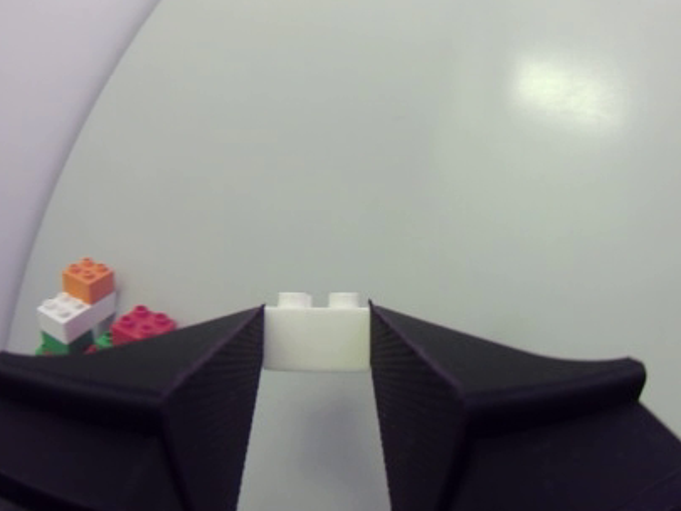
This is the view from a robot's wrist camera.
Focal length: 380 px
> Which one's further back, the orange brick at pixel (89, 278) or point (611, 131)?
orange brick at pixel (89, 278)
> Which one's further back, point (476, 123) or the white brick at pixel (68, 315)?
white brick at pixel (68, 315)
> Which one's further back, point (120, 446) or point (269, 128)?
point (269, 128)
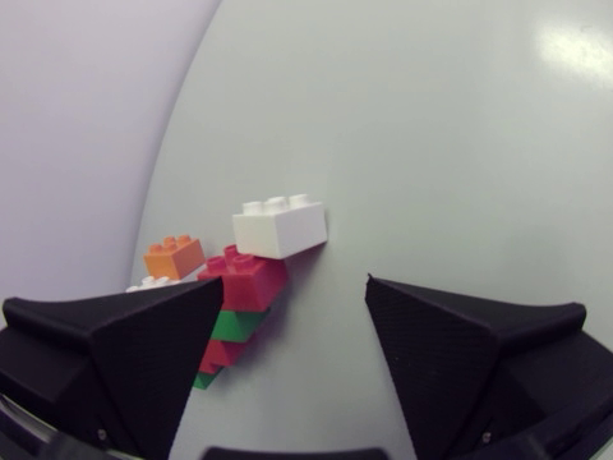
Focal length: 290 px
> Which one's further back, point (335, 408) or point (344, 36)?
point (344, 36)
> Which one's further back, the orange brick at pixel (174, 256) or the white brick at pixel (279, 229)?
orange brick
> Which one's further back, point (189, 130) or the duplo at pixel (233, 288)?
point (189, 130)
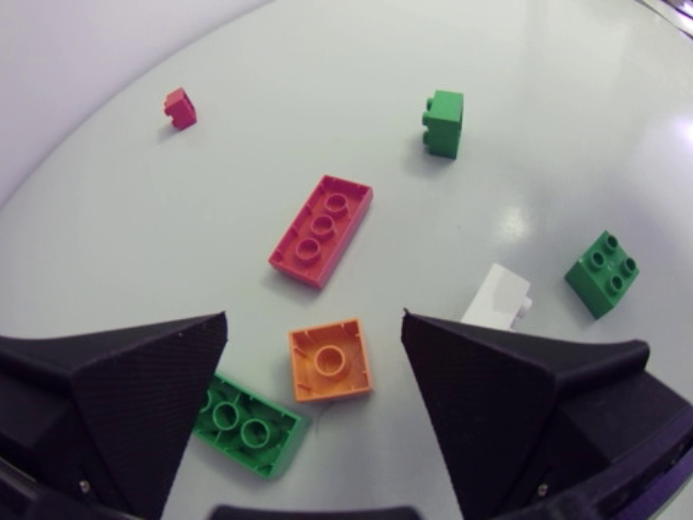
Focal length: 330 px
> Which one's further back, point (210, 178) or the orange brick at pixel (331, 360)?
point (210, 178)
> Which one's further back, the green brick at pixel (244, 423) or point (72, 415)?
green brick at pixel (244, 423)
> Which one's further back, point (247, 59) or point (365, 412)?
point (247, 59)
